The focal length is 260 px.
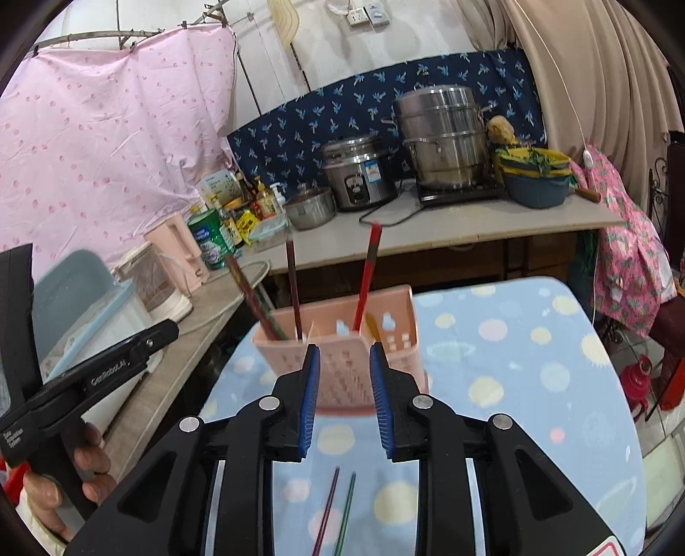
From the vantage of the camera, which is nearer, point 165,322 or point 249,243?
point 165,322

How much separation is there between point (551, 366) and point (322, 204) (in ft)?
2.743

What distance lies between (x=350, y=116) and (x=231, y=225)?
0.678 meters

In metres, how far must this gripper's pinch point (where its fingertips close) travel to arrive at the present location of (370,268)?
0.154

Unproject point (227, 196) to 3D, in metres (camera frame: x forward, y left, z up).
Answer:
(1.119, 0.555, 0.428)

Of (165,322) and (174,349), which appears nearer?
(165,322)

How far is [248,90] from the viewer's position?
3.349ft

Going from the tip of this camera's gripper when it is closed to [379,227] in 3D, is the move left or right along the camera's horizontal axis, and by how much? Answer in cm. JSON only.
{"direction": "right", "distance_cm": 3.3}

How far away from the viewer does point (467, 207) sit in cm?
71.1

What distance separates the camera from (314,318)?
33.1 cm

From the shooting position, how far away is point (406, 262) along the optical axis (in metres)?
0.758

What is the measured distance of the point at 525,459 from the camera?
0.158 ft

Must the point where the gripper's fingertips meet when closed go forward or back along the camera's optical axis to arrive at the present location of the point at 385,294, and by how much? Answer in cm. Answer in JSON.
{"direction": "forward", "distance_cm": 16.6}

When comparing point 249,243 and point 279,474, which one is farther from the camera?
point 249,243

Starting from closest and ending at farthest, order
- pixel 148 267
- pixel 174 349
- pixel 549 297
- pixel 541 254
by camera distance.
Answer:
pixel 549 297
pixel 174 349
pixel 148 267
pixel 541 254

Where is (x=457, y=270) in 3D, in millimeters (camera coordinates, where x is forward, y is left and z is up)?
(746, -337, 49)

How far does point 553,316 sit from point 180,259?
92.5cm

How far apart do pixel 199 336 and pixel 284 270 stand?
314mm

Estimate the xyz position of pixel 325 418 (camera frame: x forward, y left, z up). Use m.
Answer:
(0.339, 0.026, -0.183)

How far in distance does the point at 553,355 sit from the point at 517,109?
3.180 feet

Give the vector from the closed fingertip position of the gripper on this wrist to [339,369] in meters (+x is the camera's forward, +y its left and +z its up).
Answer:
(0.154, 0.006, -0.054)

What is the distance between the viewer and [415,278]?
31.10 inches

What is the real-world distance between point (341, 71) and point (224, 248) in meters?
0.950

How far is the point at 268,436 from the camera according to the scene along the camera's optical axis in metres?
0.066

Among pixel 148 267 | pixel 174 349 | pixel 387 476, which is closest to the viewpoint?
pixel 387 476

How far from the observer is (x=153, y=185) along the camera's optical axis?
719 mm

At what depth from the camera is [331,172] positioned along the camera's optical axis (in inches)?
34.67
